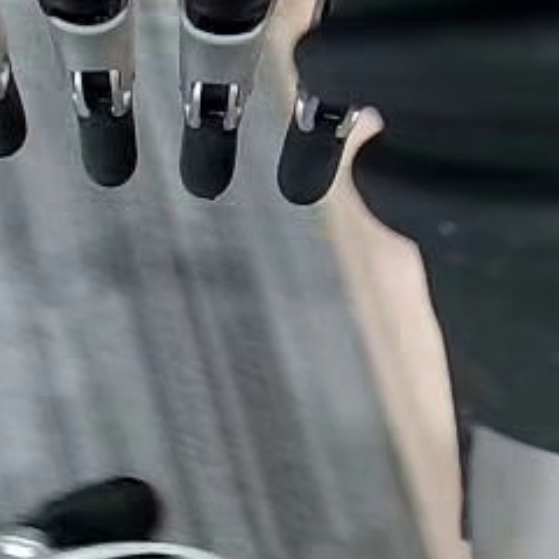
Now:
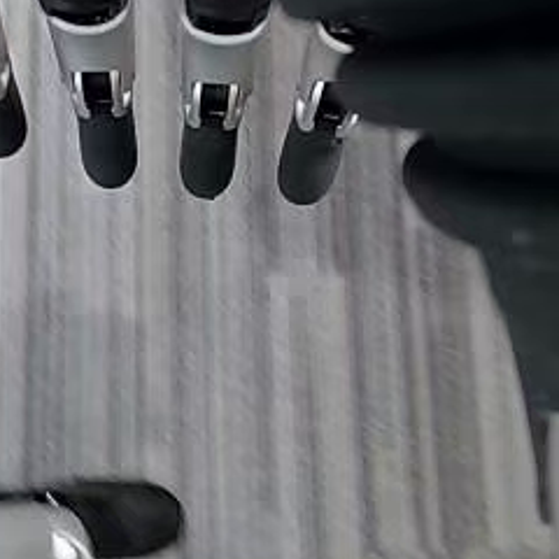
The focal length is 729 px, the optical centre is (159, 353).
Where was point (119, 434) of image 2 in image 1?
out of view
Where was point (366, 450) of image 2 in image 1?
[183, 470]
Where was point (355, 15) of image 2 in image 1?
on the gripper
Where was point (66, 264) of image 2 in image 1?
out of view
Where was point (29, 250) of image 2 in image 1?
out of view
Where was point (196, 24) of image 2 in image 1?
on the gripper
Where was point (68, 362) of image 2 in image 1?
out of view
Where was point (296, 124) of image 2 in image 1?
on the gripper
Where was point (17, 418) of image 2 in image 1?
out of view
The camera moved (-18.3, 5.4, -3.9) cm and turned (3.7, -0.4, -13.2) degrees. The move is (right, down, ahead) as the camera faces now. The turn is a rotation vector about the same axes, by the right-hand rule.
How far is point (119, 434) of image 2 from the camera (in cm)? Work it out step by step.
In image 1: out of view, so can't triangulate
Depth ~ 60.0 cm
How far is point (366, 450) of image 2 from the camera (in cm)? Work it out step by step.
In image 1: (183, 470)
Lens distortion: small
Corrected for the turn = (183, 470) rotated by (-3.7, 0.4, 13.2) degrees = (155, 521)
Shift in x = 155 - 366 = -211 px
Pixels from centre = 155 - 159 = -4 px
Depth = (focal length * move right - pixels from centre * move ahead) / shift = (729 * (-18.3) - (-4) * (-3.9)) / (-211) = (-13340.7 - 15.6) / (-211) = -13356.3 / (-211) = 63.3 cm
